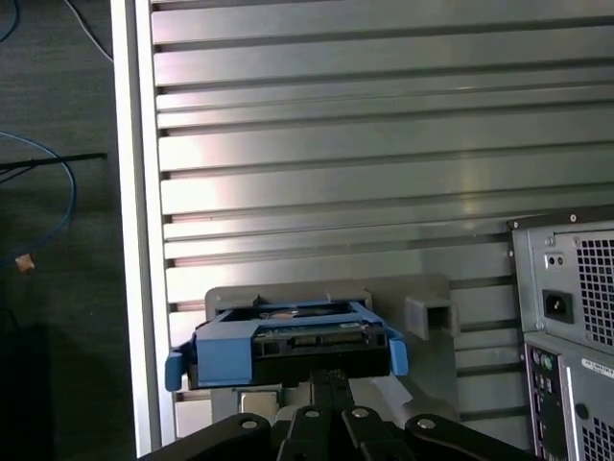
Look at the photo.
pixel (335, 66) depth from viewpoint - 35.0 centimeters
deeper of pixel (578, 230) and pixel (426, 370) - pixel (426, 370)
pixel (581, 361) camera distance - 26.5 centimeters
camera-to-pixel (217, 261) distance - 34.1 centimeters
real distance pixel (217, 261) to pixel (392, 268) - 15.8 centimeters
